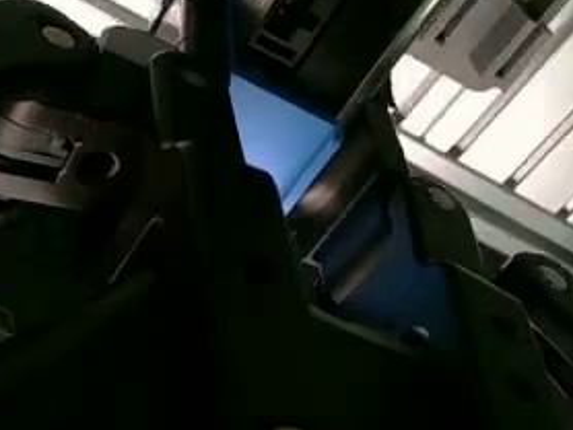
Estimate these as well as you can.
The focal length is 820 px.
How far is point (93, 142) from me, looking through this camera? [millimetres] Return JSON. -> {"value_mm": 105}
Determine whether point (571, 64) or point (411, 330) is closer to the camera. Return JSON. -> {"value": "point (411, 330)"}
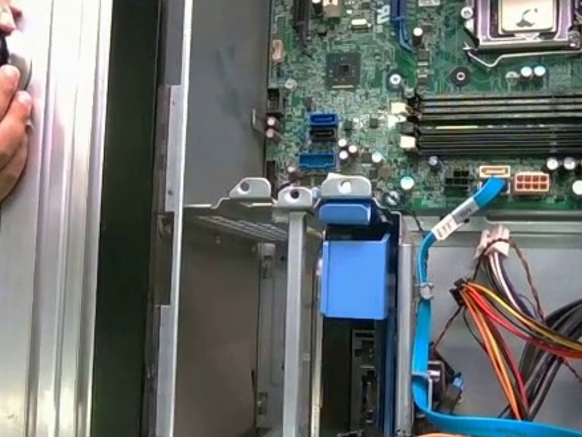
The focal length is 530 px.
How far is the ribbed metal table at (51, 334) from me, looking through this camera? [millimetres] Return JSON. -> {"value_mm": 391}
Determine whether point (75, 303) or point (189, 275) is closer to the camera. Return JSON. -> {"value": "point (189, 275)"}
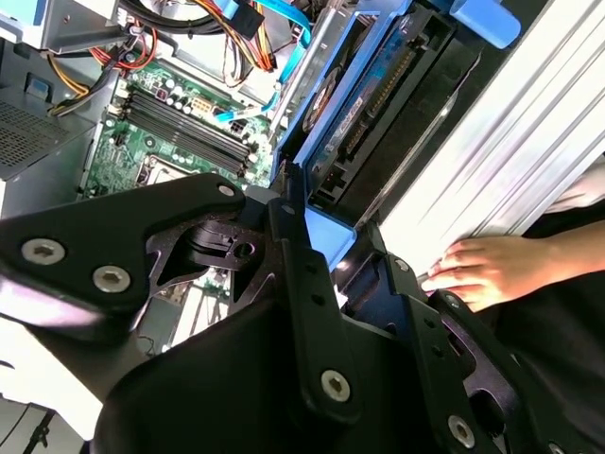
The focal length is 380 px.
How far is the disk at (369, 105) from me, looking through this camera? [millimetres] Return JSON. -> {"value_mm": 128}
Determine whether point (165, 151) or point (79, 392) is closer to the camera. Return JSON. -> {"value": "point (79, 392)"}
